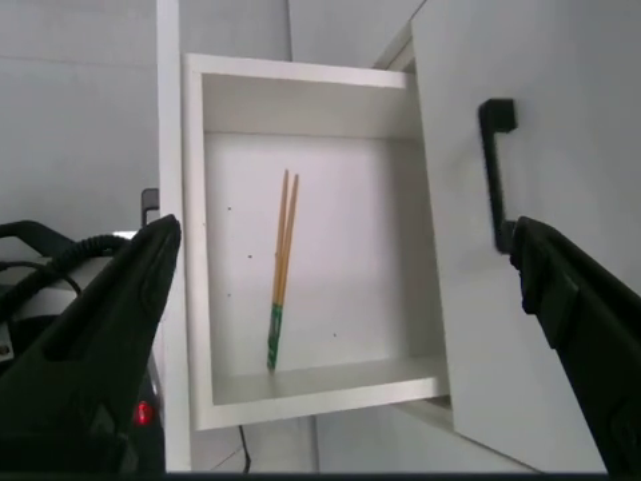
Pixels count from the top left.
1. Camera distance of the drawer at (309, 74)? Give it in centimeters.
41.0cm
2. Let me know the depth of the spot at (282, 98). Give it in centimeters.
44.0cm
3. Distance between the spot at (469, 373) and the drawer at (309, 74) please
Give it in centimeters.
29.7cm
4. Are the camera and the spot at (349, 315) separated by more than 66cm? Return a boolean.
false
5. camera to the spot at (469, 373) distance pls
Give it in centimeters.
33.6cm
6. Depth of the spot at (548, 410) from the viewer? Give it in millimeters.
261mm
